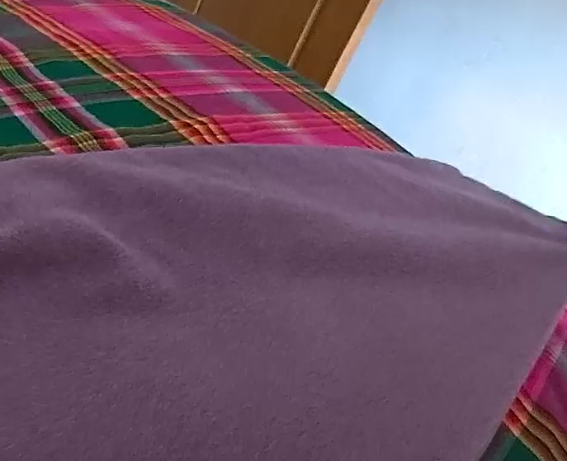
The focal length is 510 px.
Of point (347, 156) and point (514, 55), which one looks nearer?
point (347, 156)

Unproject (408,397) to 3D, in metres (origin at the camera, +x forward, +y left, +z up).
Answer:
(0.160, -0.042, -0.055)

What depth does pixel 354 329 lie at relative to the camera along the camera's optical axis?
175 mm

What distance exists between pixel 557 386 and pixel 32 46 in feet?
1.33

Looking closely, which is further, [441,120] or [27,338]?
[441,120]

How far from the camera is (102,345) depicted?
134mm

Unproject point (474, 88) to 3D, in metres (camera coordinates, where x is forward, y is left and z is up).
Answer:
(1.282, -0.493, 0.408)

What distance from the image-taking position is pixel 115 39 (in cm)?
38.7

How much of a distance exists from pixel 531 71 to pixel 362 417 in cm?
129.3

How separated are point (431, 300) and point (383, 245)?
31 millimetres

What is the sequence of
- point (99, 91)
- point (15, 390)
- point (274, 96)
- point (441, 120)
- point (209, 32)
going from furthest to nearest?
point (441, 120), point (209, 32), point (274, 96), point (99, 91), point (15, 390)

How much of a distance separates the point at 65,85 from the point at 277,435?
257 millimetres

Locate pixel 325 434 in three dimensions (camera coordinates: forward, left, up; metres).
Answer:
(0.137, -0.012, -0.058)

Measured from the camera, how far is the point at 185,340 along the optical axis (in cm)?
14.5

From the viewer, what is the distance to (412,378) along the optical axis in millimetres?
167

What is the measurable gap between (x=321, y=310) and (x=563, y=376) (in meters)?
0.15

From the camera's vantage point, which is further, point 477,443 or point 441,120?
point 441,120

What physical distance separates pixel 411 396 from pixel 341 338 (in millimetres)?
31

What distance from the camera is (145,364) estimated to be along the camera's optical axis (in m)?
0.13

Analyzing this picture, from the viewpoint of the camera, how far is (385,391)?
0.519ft

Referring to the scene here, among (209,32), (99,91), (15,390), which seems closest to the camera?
(15,390)

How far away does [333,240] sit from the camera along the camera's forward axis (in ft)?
0.67

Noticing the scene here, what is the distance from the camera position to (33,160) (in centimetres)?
18.1
